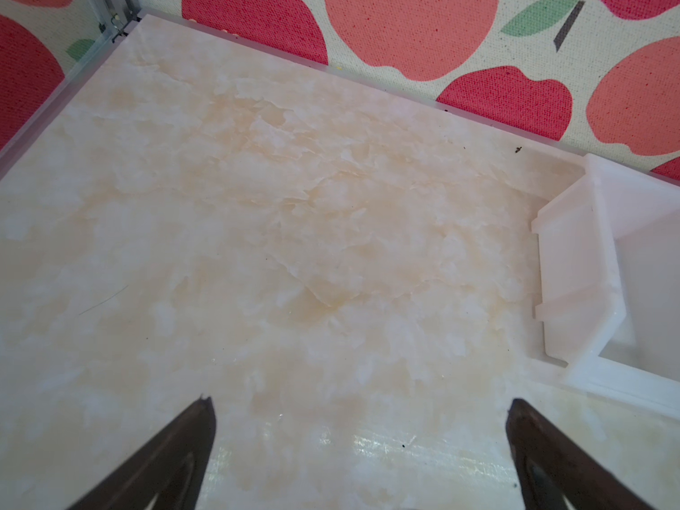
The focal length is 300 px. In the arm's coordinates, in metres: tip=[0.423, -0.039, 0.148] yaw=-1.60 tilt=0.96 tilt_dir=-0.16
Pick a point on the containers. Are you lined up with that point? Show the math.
Containers: at (573, 276)
Where the gripper would land if lowered vertically: (321, 413)
Gap right in the picture ~ 0.203 m
Gap up in the picture ~ 0.093 m
Picture right, in the arm's axes = (cos(yaw), sin(yaw)) = (cos(-1.60), sin(-1.60)) = (-0.029, -1.000)
Picture up, in the arm's axes = (-sin(yaw), cos(yaw)) = (1.000, -0.029)
Move = gap right * picture right + gap up * picture up = 0.203 * (-0.029, -1.000) + 0.093 * (1.000, -0.029) = (0.087, -0.206) m
New position = tip + move = (0.423, -0.039) + (0.087, -0.206) = (0.510, -0.245) m
Distance to move = sqrt(0.087**2 + (-0.206)**2) = 0.224 m
Lined up (within 0.02 m)? 0.224 >= 0.02, so no
